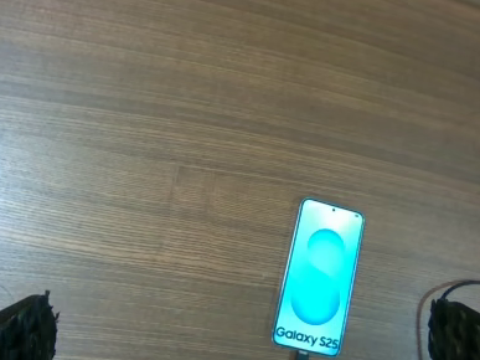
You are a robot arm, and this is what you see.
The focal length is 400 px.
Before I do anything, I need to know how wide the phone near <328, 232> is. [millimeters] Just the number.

71

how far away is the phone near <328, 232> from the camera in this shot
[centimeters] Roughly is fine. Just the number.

41

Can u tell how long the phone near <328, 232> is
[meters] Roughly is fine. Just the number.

0.15

